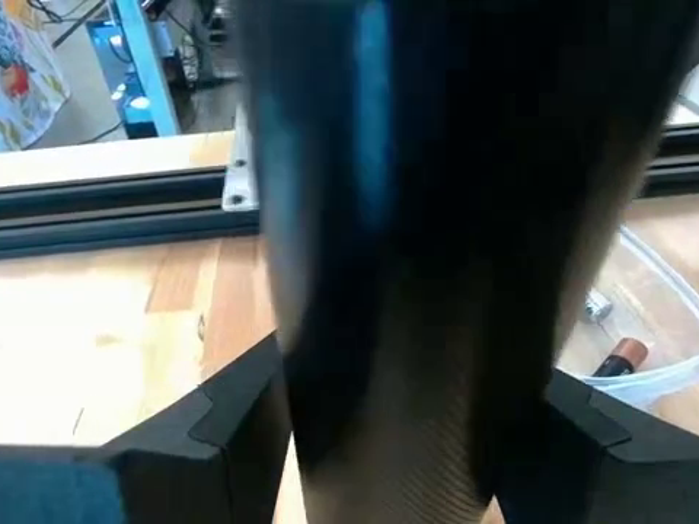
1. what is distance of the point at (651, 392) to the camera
22.2 cm
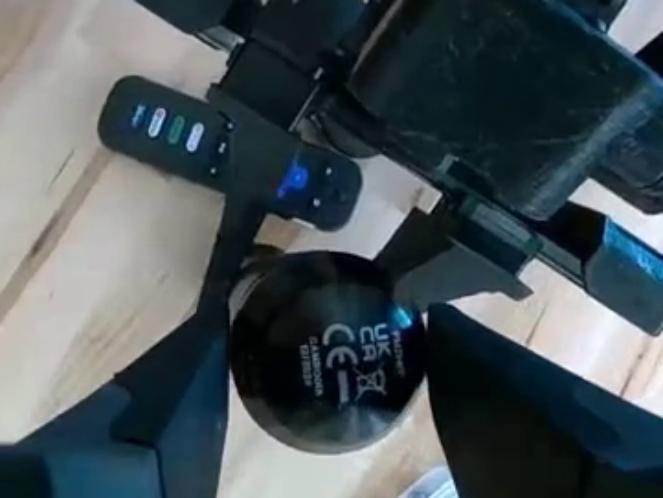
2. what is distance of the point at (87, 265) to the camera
30.0 cm
